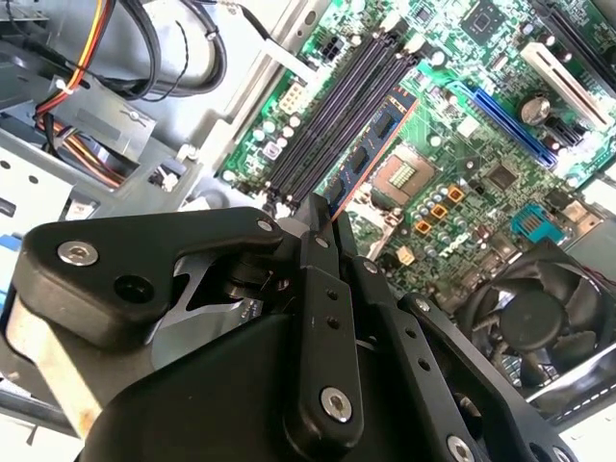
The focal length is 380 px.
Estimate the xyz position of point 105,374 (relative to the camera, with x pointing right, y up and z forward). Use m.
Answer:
(-0.033, -0.024, 0.062)

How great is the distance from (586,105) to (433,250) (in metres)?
0.153

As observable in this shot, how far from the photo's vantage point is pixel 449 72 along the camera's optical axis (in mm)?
265

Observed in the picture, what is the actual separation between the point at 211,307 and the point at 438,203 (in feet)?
0.835

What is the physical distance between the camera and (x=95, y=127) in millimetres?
237

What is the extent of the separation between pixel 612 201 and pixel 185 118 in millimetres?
329

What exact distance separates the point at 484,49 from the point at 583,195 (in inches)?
5.86

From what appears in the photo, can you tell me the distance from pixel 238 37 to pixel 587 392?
0.317 metres

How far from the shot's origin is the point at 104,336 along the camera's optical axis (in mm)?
64

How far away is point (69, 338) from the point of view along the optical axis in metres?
0.064

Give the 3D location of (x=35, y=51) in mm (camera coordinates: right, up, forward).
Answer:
(-157, 103, 217)

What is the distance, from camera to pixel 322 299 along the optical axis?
0.286 feet

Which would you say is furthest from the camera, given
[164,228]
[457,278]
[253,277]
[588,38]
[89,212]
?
[457,278]

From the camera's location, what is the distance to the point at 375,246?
0.322 meters

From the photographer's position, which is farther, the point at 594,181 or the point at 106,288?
the point at 594,181

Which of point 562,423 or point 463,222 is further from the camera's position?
point 463,222

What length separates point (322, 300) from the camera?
0.087 m

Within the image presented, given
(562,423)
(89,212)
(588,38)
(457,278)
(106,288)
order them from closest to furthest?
(106,288) < (89,212) < (562,423) < (588,38) < (457,278)

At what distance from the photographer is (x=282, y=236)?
11.7 cm

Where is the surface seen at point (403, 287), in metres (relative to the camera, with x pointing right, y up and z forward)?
(0.092, -0.054, 0.361)

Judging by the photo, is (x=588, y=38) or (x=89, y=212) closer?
(x=89, y=212)

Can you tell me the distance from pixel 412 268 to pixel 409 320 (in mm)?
262

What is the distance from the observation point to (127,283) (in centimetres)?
7.1
